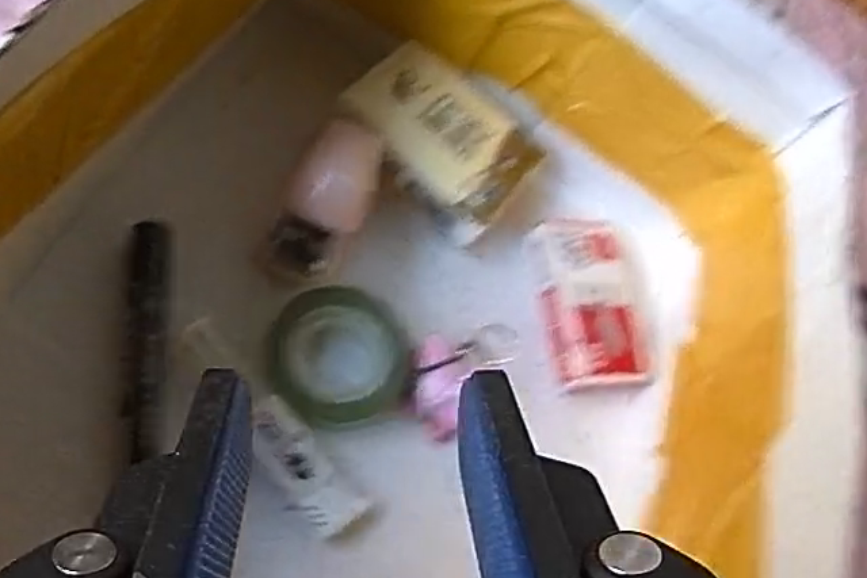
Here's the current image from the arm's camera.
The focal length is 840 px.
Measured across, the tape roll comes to 4.7 cm.
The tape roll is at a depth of 27.4 cm.
